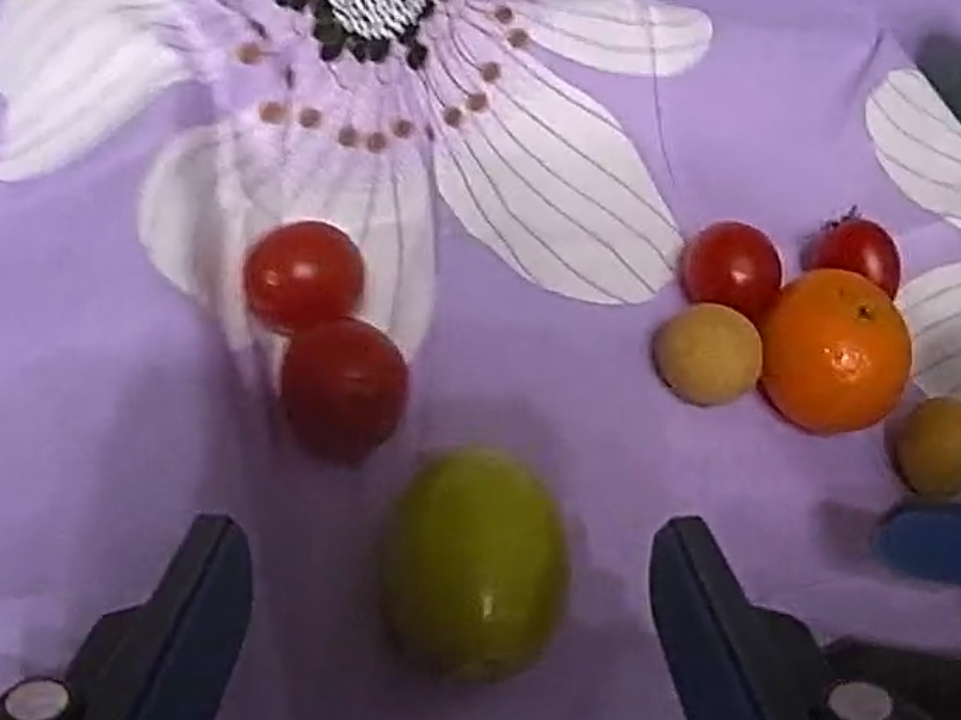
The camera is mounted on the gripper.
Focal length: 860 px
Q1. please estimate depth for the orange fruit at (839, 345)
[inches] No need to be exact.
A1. 8 inches

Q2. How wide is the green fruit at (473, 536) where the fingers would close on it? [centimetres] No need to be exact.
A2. 3 centimetres

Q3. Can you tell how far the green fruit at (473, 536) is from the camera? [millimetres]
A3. 146 millimetres

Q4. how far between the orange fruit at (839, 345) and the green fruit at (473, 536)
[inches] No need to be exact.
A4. 4 inches

